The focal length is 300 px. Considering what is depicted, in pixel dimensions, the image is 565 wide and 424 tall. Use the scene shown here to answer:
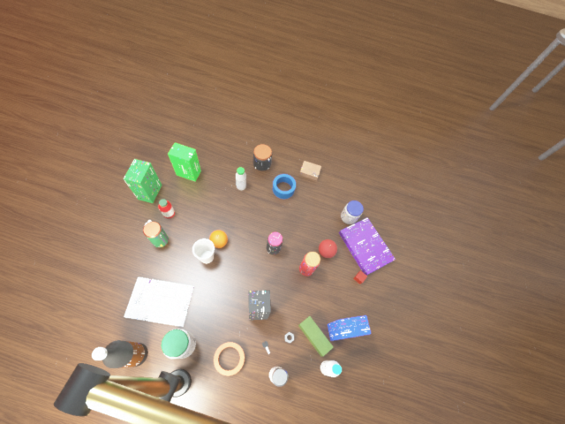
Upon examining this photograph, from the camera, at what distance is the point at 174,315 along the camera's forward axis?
1123 millimetres

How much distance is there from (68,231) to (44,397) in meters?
0.58

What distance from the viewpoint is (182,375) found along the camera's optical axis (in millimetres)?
1023

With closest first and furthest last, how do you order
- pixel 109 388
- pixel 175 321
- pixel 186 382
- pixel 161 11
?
pixel 109 388 → pixel 186 382 → pixel 175 321 → pixel 161 11

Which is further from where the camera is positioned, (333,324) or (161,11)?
(161,11)

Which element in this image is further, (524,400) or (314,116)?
(314,116)

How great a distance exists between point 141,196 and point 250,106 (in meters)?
0.72

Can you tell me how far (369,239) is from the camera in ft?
4.30

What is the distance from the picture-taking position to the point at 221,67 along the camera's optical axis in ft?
5.60

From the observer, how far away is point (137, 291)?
1.15 metres

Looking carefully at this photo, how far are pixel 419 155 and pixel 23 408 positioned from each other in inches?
74.24

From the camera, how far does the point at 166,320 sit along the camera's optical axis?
111.4 cm

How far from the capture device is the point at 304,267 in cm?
116.4

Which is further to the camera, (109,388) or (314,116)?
(314,116)

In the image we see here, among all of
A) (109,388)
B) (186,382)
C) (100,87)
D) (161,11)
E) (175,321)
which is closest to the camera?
(109,388)

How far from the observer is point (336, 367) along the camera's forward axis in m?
0.99

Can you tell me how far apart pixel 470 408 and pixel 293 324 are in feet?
2.29

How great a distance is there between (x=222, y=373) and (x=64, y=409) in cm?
59.0

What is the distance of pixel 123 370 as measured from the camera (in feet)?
3.42

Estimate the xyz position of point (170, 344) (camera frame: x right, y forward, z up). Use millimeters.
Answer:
(-354, 965, -418)

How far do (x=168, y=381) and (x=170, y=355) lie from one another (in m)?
0.11

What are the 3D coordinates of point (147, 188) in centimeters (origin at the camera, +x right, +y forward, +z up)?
(-54.6, 123.5, 9.5)

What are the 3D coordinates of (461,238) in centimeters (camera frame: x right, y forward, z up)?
(81.5, 139.0, -11.9)
